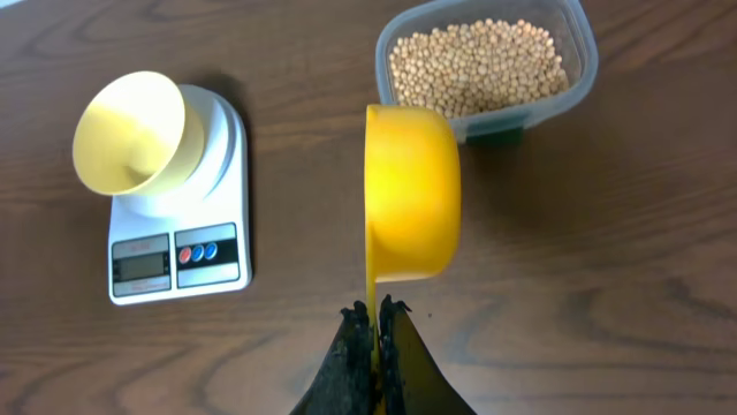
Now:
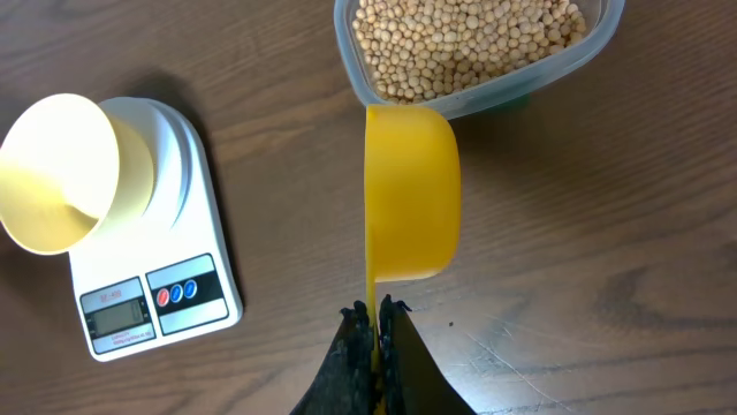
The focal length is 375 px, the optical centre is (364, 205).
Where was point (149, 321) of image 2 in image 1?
[168, 273]
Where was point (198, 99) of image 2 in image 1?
[249, 99]
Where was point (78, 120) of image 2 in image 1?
[154, 95]
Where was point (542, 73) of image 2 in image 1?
[533, 112]
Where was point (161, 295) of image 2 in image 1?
[184, 253]
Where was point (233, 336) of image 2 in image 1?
[238, 298]
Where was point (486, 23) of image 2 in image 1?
[493, 72]
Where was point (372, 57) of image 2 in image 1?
[400, 83]
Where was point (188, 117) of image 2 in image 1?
[238, 111]
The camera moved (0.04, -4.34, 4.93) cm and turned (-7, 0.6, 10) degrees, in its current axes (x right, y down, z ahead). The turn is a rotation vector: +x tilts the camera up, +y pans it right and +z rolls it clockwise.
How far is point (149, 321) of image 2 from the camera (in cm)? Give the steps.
Same point in image 1: (168, 273)
Lens distortion: small
With the camera's turn undone = (168, 273) rotated by (7, -0.6, -10) degrees = (178, 260)
Shift in y = 260 − 321 = -61 px
Pixels from centre = 260 − 205 = 55 px
Depth = (focal length × move down − pixels from centre × move ahead) ÷ shift = (375 × (-4.34) − 55 × 4.93) ÷ (-61) = (-1627.5 − 271.15) ÷ (-61) = -1898.65 ÷ (-61) = 31.1 cm
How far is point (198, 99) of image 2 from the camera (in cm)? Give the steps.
Same point in image 1: (249, 99)
Lens distortion: small
With the camera's turn undone = (249, 99) rotated by (7, -0.6, -10) degrees = (218, 71)
Shift in y = 71 − 99 = -28 px
Pixels from centre = 71 − 205 = -134 px
Depth = (focal length × move down − pixels from centre × move ahead) ÷ shift = (375 × (-4.34) − (-134) × 4.93) ÷ (-28) = (-1627.5 − (-660.62)) ÷ (-28) = -966.88 ÷ (-28) = 34.5 cm
